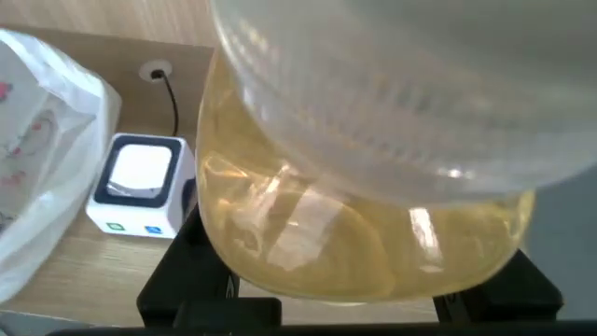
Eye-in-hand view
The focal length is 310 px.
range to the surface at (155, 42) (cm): 54.2
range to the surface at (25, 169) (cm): 42.4
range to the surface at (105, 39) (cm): 54.7
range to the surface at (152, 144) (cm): 37.6
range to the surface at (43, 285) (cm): 33.0
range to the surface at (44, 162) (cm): 43.6
